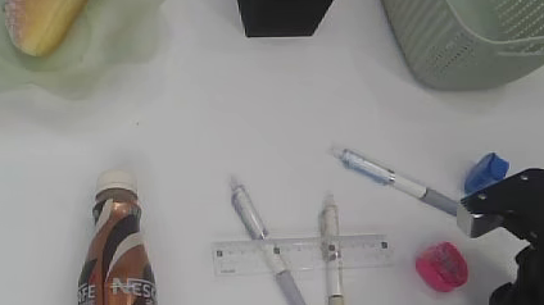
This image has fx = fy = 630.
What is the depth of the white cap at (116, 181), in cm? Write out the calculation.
Physical size ≈ 3.0 cm
Edge pixels: (96, 182), (134, 181)
Size in the image = √((134 − 96)² + (182 − 181)²) = 38 px
Depth = focal length × physical size ÷ size in the image = 630 × 3.0 ÷ 38 = 49.7 cm
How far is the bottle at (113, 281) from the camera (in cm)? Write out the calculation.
Physical size ≈ 5.4 cm
Edge pixels: (78, 281), (154, 281)
Size in the image = 154 − 78 = 76 px
Depth = focal length × physical size ÷ size in the image = 630 × 5.4 ÷ 76 = 44.8 cm
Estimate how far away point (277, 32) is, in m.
0.616
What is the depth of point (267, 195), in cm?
55.3
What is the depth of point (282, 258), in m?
0.527
